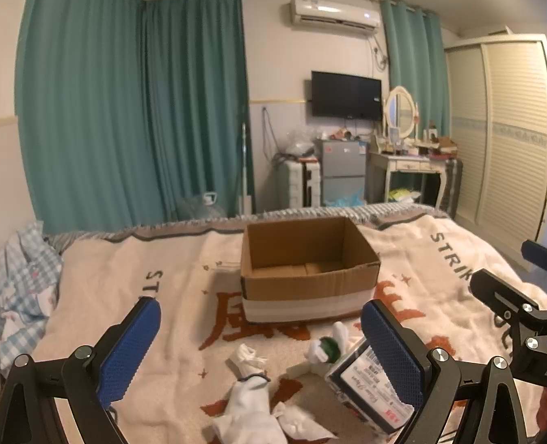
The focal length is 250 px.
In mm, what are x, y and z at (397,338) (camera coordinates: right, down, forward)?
(48, 43, 79)

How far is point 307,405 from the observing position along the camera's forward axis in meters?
0.253

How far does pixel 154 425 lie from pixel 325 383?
23.7 centimetres

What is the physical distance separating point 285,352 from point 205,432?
0.171m

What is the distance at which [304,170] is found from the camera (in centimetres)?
187.7

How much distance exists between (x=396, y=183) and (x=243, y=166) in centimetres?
149.9

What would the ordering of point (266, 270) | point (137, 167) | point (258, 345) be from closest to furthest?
point (258, 345), point (266, 270), point (137, 167)

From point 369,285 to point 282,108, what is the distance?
6.689 feet

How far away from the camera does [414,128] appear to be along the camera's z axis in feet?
7.085

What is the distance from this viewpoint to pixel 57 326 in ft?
0.939

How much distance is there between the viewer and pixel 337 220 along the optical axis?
0.515m

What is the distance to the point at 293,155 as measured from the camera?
75.27 inches

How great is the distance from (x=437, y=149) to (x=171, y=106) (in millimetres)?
2526

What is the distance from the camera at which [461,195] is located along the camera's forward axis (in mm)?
2141

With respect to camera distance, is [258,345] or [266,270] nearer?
[258,345]

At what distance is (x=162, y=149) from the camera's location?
80.23 inches

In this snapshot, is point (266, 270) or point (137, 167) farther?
point (137, 167)

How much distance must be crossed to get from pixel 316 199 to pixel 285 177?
0.299 meters

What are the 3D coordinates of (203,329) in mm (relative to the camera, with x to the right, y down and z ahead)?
(-118, 184, 388)

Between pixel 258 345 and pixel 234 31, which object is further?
pixel 234 31

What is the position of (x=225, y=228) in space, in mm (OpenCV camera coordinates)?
(-131, 17, 683)

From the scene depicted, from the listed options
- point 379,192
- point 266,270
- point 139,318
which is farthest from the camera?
point 379,192

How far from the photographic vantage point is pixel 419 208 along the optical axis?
2.458ft
